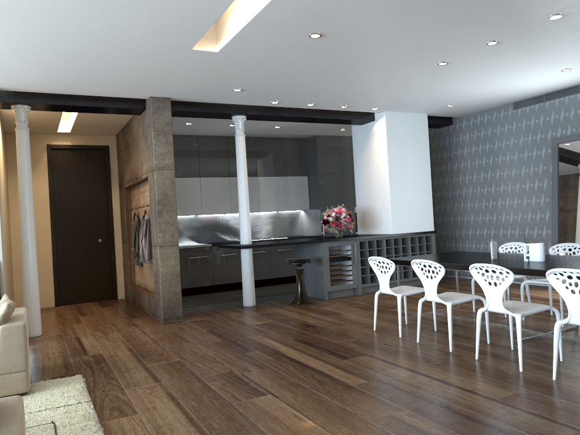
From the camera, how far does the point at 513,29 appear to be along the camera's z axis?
16.0 ft

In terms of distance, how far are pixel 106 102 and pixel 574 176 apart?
264 inches

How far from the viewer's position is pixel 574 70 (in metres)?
6.51

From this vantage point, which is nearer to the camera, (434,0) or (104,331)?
(434,0)

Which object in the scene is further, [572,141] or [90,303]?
[90,303]

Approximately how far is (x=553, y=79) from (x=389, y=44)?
125 inches

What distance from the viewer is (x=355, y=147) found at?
30.1 ft

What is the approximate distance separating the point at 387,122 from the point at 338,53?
3.32m

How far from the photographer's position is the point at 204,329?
20.0 ft

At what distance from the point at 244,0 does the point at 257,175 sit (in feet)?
19.5

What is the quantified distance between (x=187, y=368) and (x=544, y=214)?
6145 mm

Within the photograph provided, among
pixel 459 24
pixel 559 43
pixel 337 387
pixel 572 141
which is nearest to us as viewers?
pixel 337 387

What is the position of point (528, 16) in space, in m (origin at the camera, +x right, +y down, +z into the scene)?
(2.17, -1.83, 4.57)

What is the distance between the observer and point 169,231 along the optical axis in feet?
21.9

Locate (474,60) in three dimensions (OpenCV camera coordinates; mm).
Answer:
(2150, -1821, 5840)

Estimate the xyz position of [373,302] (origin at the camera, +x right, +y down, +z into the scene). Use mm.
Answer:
(1223, 1240, 7356)

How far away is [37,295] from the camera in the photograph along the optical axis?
6.31 meters

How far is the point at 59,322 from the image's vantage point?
7.15 meters

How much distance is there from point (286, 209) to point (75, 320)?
476 centimetres

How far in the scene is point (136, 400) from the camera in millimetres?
3718

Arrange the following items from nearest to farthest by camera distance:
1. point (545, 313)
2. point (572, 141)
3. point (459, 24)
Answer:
point (459, 24) < point (545, 313) < point (572, 141)

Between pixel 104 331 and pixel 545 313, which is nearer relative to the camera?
pixel 545 313

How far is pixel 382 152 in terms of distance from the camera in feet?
27.9
